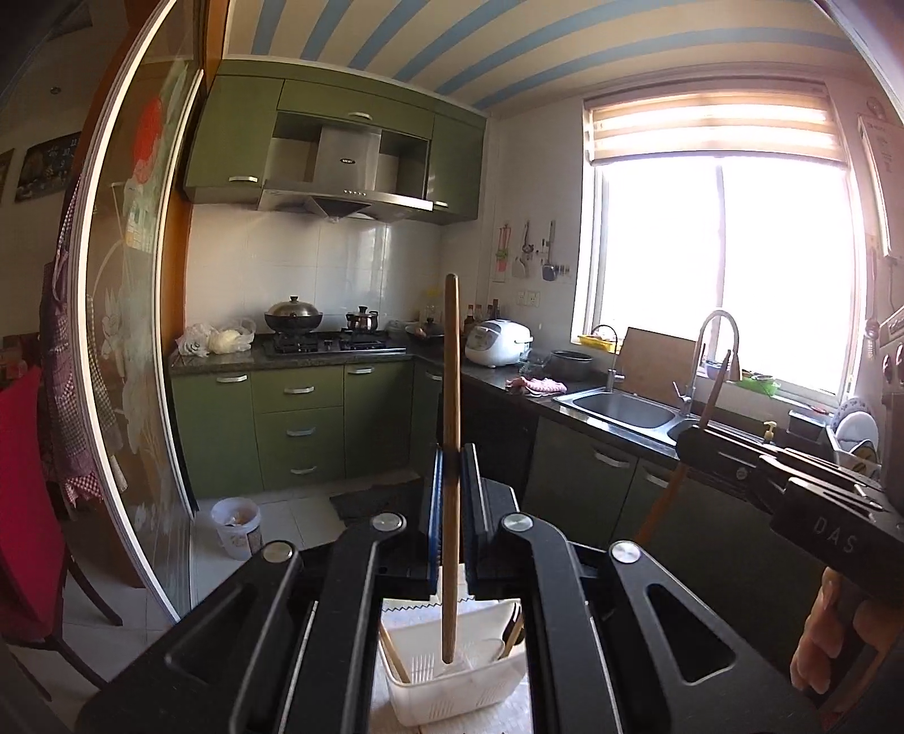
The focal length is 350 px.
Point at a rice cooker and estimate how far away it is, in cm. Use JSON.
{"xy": [497, 343], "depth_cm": 159.0}
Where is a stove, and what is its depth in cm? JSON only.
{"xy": [318, 343], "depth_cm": 177.3}
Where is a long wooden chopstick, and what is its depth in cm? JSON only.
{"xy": [450, 475], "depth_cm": 11.7}
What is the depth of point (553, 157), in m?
1.63
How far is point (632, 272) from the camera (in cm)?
146.5
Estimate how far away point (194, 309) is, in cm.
157.9
